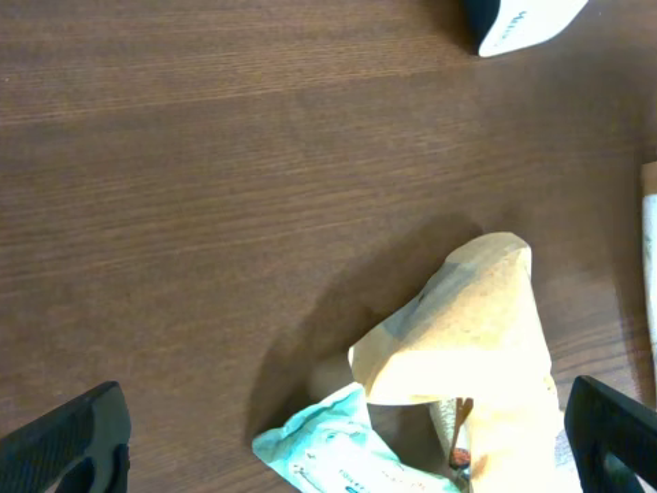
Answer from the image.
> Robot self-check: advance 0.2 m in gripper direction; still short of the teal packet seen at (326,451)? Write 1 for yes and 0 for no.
0
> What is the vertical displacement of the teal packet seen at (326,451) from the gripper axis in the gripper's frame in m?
Down 0.150 m.
